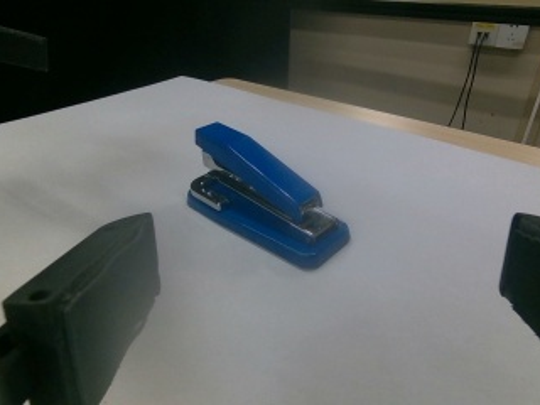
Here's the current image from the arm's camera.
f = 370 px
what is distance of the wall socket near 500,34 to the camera 1.147 m.
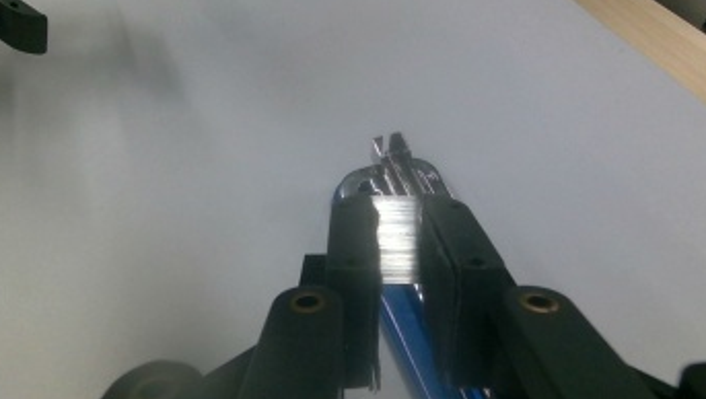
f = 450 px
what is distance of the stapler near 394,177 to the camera 0.203 m.
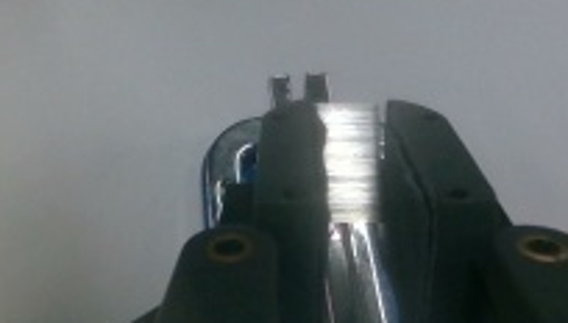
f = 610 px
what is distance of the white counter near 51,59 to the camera 0.207 m.
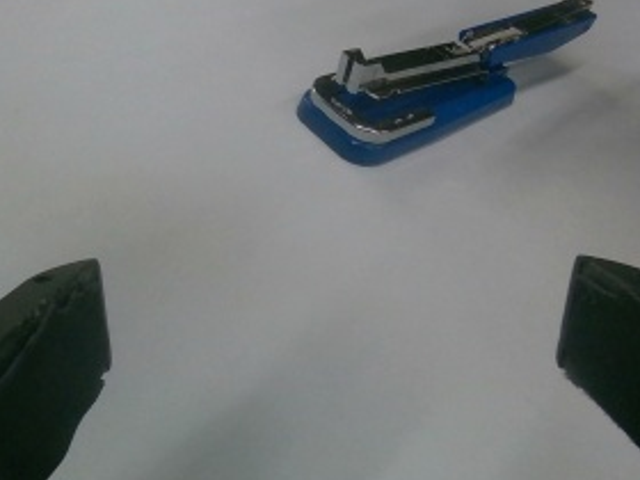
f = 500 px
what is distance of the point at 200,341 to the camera 0.162 m.
